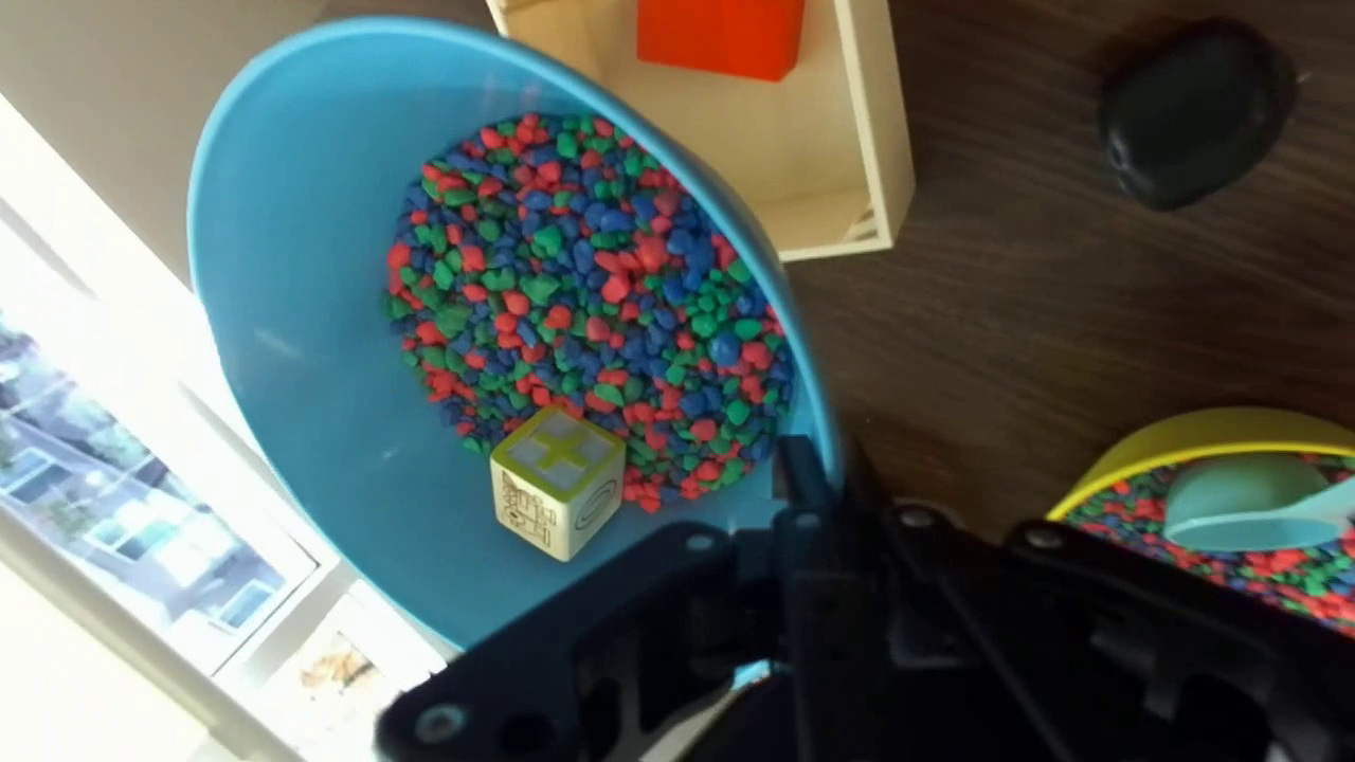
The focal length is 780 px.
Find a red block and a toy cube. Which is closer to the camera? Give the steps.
Red block: pixel (720, 38), depth ≈ 30.0 cm
Toy cube: pixel (558, 482), depth ≈ 21.5 cm
Comparison: 21.5 < 30.0
Answer: toy cube
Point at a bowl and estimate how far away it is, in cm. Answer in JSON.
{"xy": [308, 286], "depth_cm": 21.6}
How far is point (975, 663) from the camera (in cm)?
9.3
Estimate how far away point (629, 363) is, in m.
0.218
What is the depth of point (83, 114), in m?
0.753
